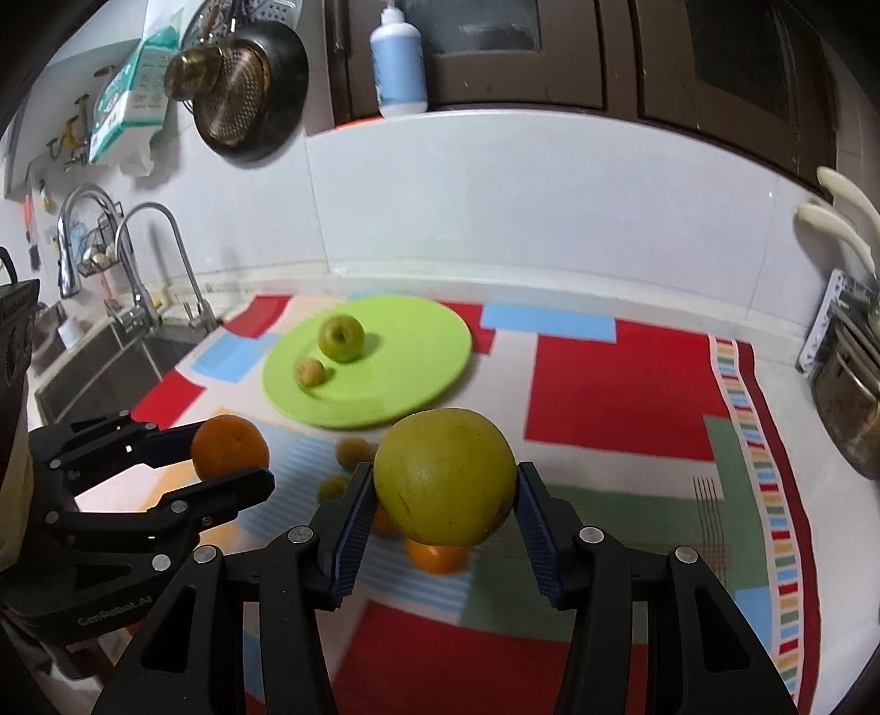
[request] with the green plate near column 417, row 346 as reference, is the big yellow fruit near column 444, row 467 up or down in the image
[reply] down
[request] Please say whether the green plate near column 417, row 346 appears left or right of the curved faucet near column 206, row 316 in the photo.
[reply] right
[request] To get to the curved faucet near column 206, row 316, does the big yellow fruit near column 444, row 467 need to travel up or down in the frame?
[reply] up
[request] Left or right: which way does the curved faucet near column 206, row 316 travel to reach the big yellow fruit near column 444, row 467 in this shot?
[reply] right
